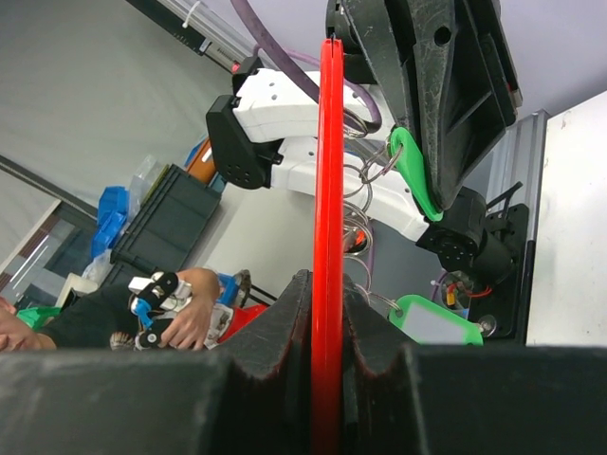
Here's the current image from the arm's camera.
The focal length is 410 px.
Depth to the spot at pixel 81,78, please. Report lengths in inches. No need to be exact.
Roughly 104 in.

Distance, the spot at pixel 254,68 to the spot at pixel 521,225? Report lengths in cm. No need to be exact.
It comes to 40 cm.

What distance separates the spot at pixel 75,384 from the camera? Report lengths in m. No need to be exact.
Close to 0.03 m.

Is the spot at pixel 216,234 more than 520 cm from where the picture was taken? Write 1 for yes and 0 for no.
0

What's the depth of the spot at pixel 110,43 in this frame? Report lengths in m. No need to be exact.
Its depth is about 2.74 m.

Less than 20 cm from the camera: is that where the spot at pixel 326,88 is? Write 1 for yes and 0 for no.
1

